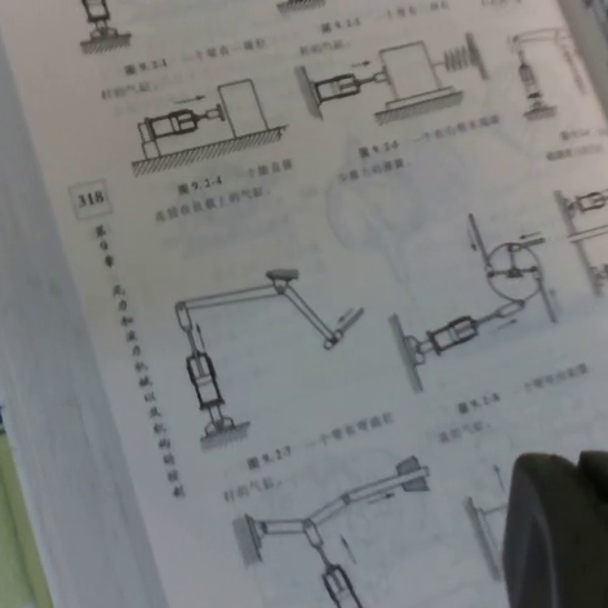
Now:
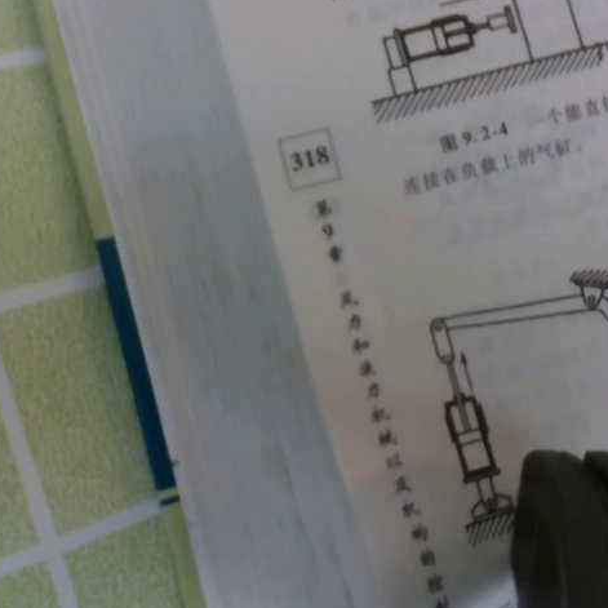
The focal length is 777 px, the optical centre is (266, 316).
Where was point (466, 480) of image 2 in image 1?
[201, 408]
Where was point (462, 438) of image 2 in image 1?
[199, 380]
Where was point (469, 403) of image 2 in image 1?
[202, 357]
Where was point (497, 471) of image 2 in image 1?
[222, 402]
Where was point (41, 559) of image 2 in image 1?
out of view
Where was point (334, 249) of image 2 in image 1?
[108, 258]
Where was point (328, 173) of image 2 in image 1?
[103, 208]
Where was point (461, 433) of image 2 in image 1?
[198, 377]
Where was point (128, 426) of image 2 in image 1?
out of view
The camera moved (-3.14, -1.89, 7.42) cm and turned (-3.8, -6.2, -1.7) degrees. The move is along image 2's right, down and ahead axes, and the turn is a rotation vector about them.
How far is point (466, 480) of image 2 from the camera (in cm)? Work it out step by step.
Match in image 1: (201, 408)
Lens distortion: small
Without the rotation = (201, 408) rotated by (3.8, 6.2, 1.7) degrees = (283, 355)
Shift in x = 283 - 466 = -183 px
Pixels from centre = 283 - 266 = 17 px
Depth = (focal length · move right - pixels from centre · move ahead) / shift = (777 · (-3.14) - 17 · 7.42) / (-183) = (-2439.78 - 126.14) / (-183) = -2565.92 / (-183) = 14.0 cm
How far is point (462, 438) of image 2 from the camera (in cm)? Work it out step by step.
Match in image 1: (199, 380)
Lens distortion: small
Without the rotation = (199, 380) rotated by (3.8, 6.2, 1.7) degrees = (282, 327)
Shift in x = 282 - 462 = -180 px
Pixels from centre = 282 - 266 = 16 px
Depth = (focal length · move right - pixels from centre · move ahead) / shift = (777 · (-3.14) - 16 · 7.42) / (-180) = (-2439.78 - 118.72) / (-180) = -2558.5 / (-180) = 14.2 cm
